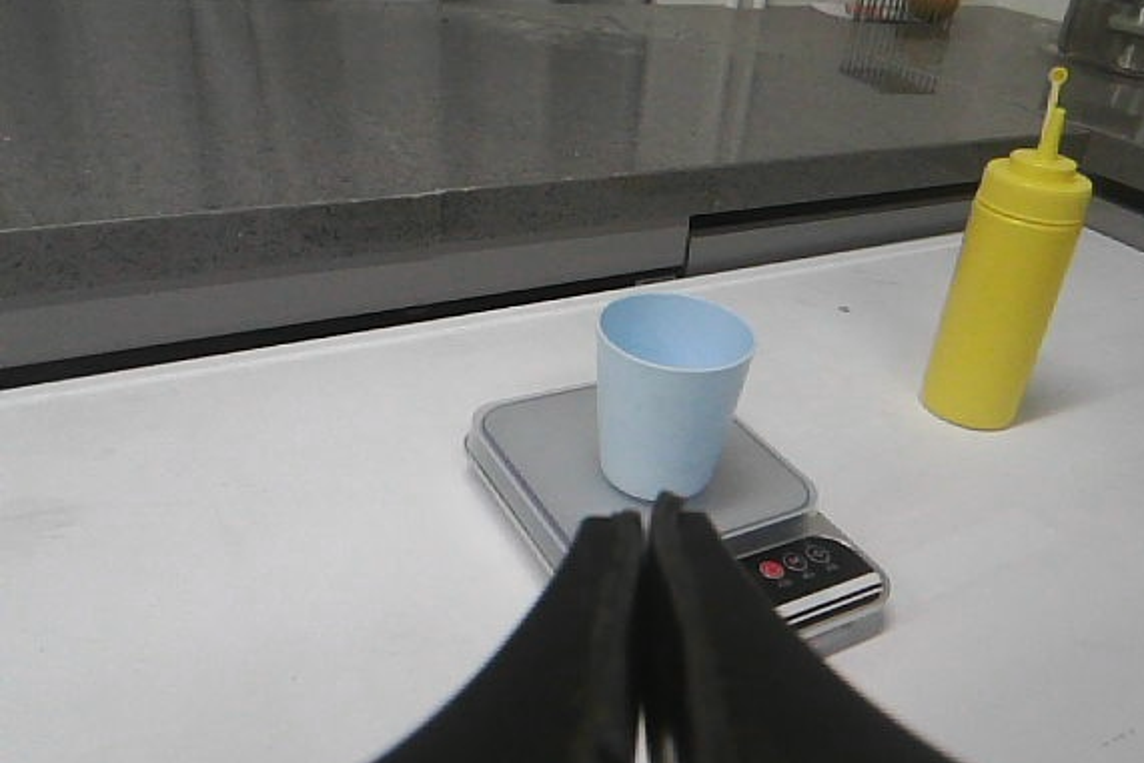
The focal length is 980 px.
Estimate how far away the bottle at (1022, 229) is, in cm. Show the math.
Physical size ≈ 20.1 cm
Edges: (958, 424), (1063, 108)
Size in pixels = √((1063 - 958)² + (424 - 108)²) = 333 px
Depth = focal length × physical size / size in pixels = 980 × 20.1 / 333 = 59.2 cm
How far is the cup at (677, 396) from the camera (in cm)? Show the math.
Physical size ≈ 6.5 cm
Edges: (598, 396), (738, 396)
Size in pixels = 738 - 598 = 140 px
Depth = focal length × physical size / size in pixels = 980 × 6.5 / 140 = 45.5 cm
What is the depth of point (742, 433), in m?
0.536
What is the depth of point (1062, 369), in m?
0.725
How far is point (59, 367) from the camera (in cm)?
57.5
